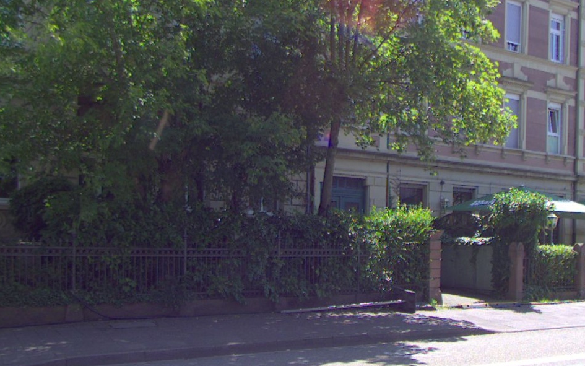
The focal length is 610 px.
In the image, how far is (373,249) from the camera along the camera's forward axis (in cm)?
1342

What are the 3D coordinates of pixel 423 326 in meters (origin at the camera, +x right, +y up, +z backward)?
(2.33, -2.46, -10.70)

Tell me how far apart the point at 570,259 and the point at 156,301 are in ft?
38.8

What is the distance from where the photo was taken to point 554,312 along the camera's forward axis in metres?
13.7

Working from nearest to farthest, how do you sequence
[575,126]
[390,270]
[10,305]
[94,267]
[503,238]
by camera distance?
[10,305] < [94,267] < [390,270] < [503,238] < [575,126]

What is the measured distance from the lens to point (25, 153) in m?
10.1

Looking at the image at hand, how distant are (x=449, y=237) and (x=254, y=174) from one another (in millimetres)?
8957

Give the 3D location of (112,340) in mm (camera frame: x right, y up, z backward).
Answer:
(-2589, -2179, -8605)

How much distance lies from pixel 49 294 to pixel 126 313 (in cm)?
132

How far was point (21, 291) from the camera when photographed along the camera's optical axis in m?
9.70

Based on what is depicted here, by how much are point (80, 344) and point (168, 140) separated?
377cm

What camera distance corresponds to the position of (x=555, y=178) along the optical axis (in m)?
25.8

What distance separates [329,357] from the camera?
27.1 feet

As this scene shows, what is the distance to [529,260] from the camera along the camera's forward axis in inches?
628

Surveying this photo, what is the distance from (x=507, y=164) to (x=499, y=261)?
9.51 m

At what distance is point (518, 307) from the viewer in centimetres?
1409

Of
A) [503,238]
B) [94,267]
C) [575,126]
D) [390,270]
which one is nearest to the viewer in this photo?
[94,267]

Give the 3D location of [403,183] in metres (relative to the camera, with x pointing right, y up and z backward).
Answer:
(3.96, -0.04, -21.91)

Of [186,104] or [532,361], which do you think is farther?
[186,104]

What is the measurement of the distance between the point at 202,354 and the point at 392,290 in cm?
595

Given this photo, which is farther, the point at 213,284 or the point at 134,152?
the point at 134,152

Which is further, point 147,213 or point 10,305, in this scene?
point 147,213

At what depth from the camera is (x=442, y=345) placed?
9373 millimetres
